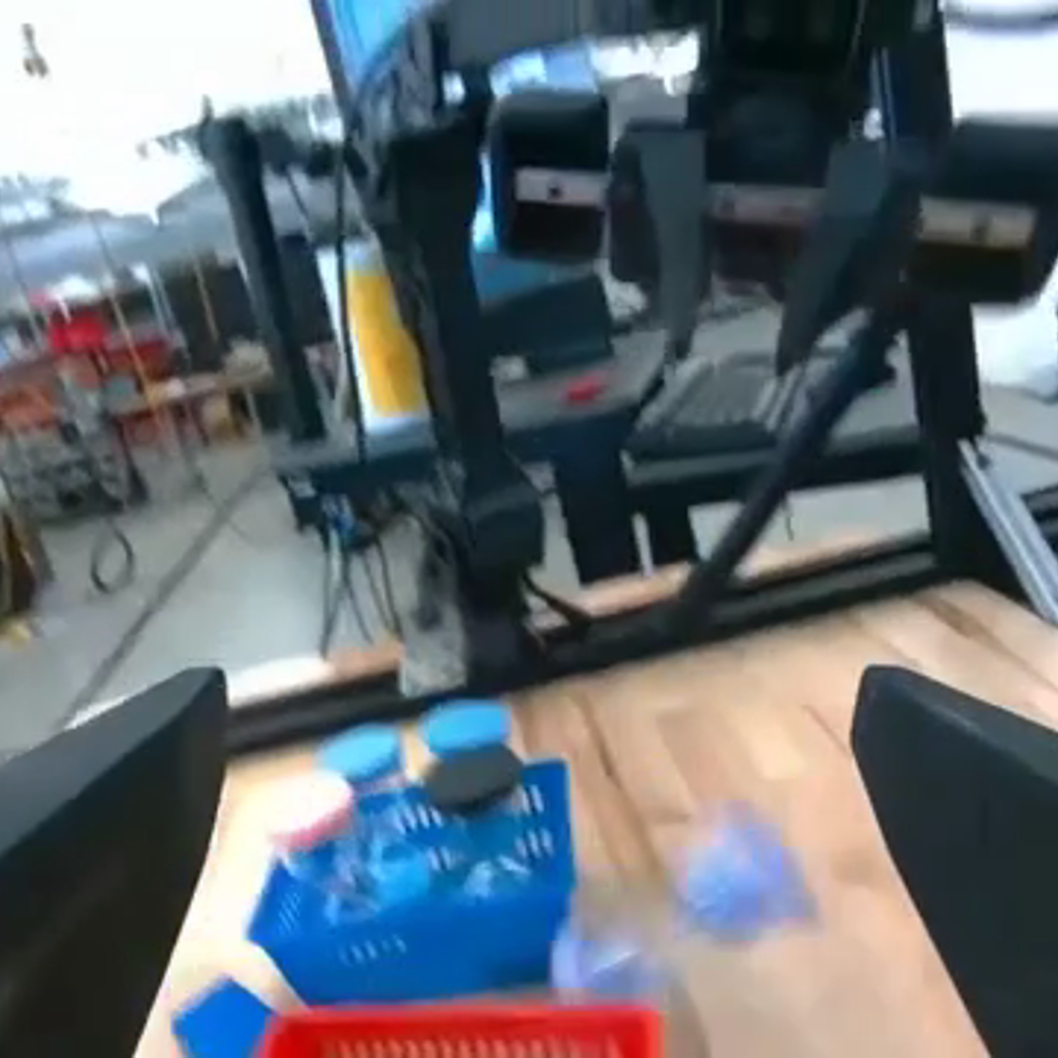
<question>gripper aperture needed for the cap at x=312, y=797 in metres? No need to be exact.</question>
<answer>About 0.04 m</answer>
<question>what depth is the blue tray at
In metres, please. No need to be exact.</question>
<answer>About 0.42 m</answer>
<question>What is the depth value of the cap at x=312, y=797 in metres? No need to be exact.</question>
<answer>About 0.44 m</answer>
